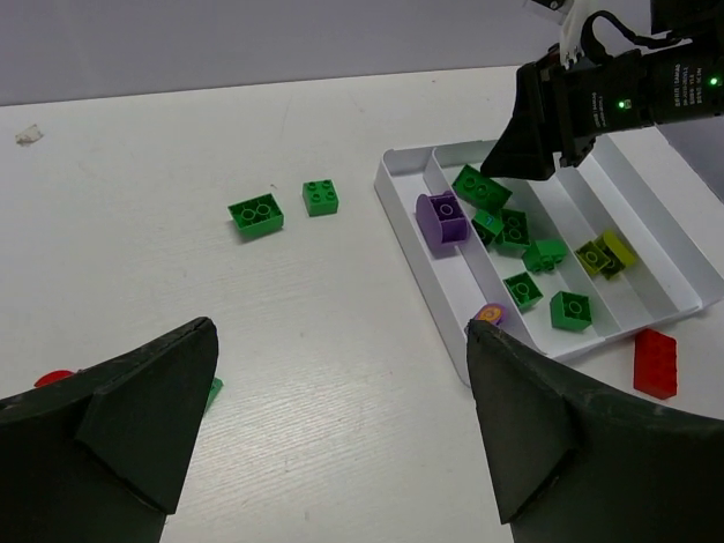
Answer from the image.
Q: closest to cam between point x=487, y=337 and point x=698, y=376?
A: Point x=487, y=337.
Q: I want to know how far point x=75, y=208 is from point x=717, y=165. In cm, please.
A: 84.9 cm.
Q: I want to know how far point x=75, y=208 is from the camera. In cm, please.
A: 44.7 cm.
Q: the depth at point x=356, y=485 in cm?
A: 36.4 cm.
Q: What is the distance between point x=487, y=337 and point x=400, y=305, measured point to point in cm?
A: 33.0 cm.
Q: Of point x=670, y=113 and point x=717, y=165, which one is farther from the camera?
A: Point x=717, y=165.
